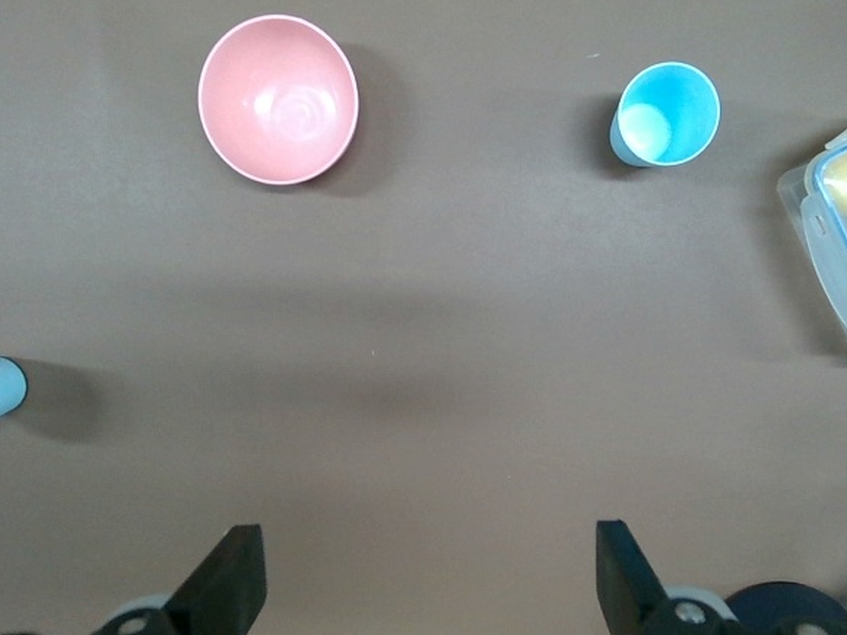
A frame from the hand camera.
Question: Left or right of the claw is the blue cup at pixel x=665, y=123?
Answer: Right

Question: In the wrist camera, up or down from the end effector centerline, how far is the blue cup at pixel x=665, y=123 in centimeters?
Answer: 19.6cm up

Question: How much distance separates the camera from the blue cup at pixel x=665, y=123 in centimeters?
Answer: 49.5cm

